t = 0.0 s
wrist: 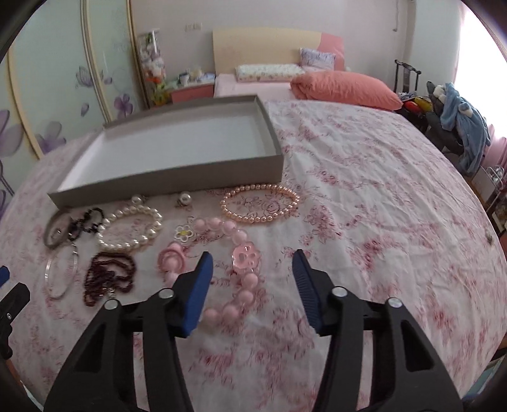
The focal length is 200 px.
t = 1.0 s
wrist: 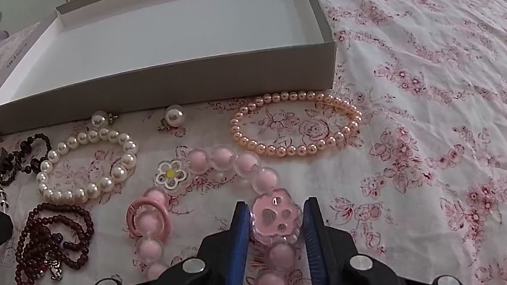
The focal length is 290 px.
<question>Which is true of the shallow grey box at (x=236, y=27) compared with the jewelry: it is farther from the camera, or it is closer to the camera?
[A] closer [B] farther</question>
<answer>[B]</answer>
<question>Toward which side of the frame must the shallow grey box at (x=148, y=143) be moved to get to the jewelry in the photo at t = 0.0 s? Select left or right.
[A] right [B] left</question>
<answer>[A]</answer>
